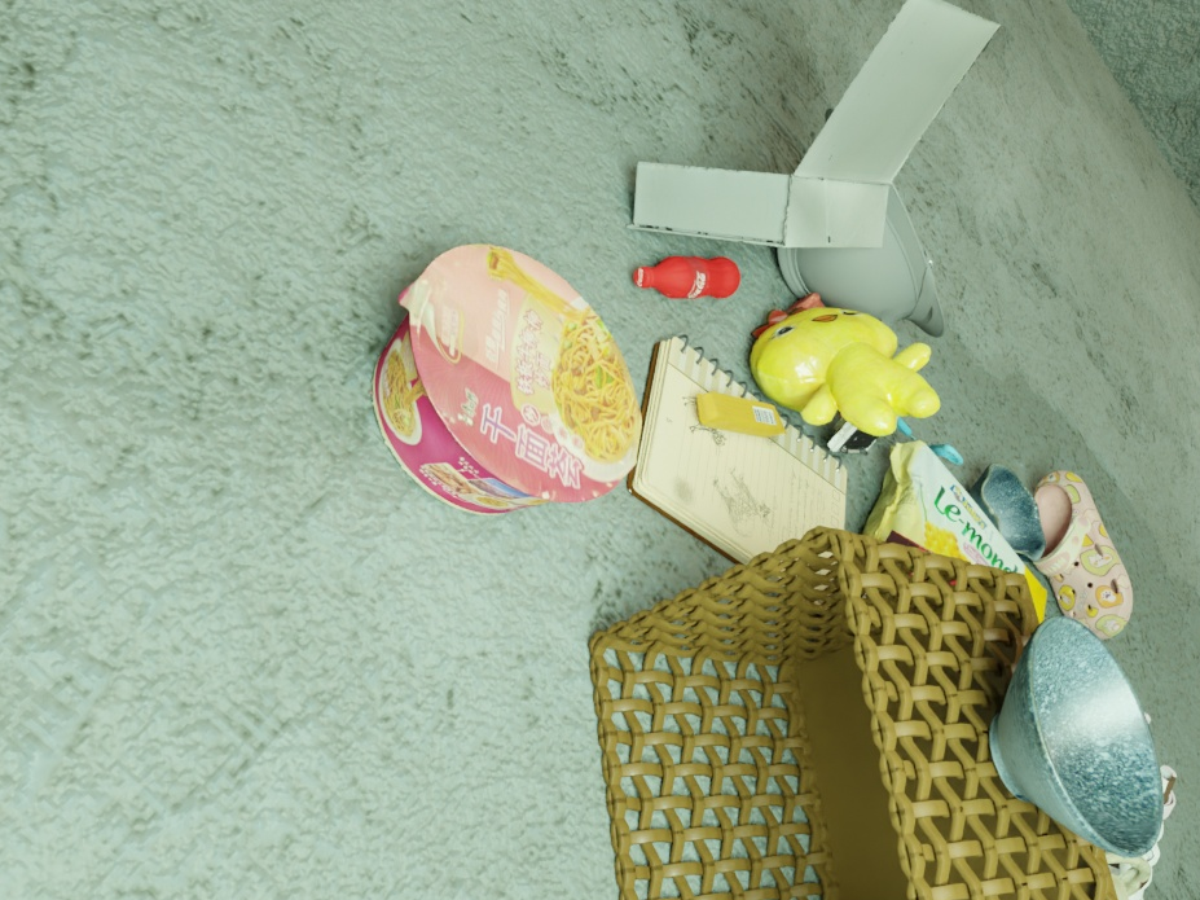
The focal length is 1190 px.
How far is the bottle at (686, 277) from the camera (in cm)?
101.1
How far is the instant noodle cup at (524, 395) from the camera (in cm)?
76.1
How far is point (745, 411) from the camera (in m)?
0.949
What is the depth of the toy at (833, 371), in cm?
102.7
